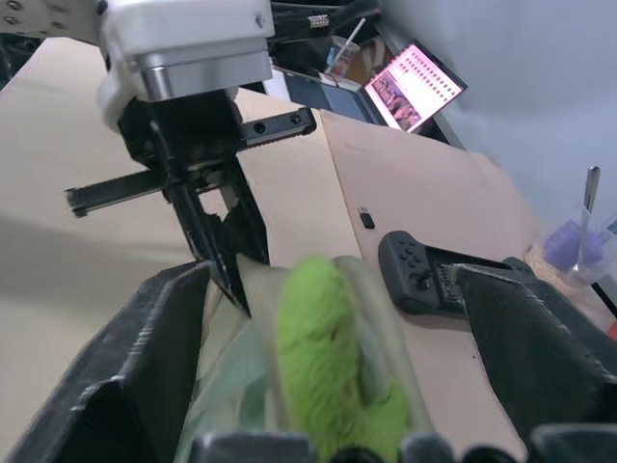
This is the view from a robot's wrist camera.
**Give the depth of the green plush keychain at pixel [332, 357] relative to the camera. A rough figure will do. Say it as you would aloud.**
seventy-six millimetres

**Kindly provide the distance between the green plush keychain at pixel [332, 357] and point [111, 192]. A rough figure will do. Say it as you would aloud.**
one hundred twenty-seven millimetres

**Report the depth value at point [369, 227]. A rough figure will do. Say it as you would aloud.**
four hundred seventy millimetres

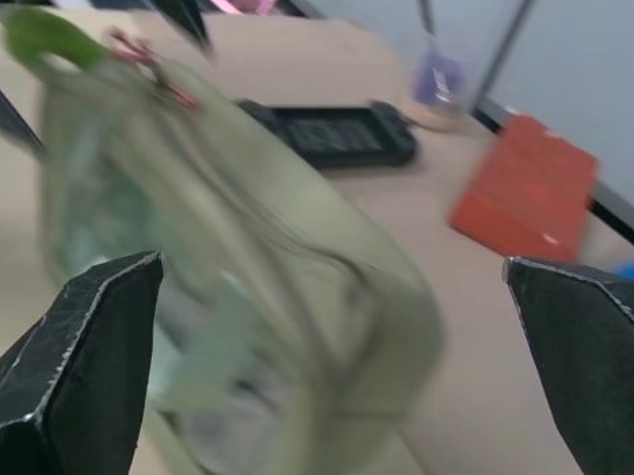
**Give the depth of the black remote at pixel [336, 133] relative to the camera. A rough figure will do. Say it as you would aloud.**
five hundred sixty-one millimetres

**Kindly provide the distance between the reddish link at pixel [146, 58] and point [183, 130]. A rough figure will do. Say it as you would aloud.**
forty-four millimetres

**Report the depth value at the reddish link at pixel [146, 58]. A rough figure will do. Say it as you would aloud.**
two hundred thirty-eight millimetres

